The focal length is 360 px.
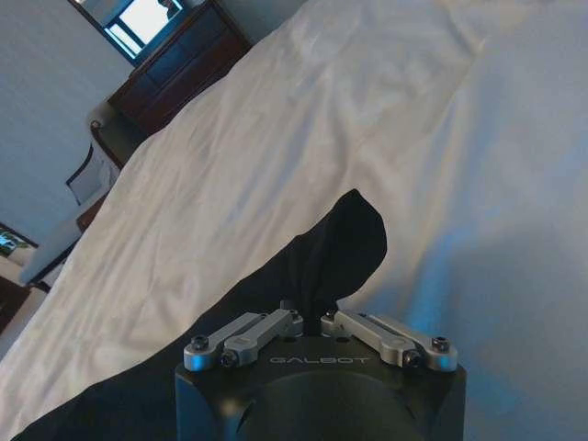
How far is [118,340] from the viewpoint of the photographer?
1.614 ft

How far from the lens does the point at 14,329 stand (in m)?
3.929

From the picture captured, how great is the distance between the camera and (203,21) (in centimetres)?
261.7

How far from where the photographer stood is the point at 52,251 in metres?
3.289

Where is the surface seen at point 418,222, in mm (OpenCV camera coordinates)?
(105, -1, 294)

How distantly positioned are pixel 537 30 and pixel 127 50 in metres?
3.412

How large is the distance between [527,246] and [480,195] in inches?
2.14

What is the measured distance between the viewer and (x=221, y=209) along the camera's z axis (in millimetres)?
550

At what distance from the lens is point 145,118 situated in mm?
2965

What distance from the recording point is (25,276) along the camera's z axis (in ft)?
11.029

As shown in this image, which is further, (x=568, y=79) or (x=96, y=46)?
(x=96, y=46)

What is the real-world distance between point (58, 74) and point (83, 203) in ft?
4.016

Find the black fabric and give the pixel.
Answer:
(313, 262)

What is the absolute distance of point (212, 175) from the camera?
0.677 m

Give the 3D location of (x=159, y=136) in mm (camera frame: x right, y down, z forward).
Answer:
(-522, -350, 1434)

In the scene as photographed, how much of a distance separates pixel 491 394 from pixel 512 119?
20.7 cm

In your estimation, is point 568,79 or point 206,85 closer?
point 568,79

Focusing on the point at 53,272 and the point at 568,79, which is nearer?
the point at 568,79
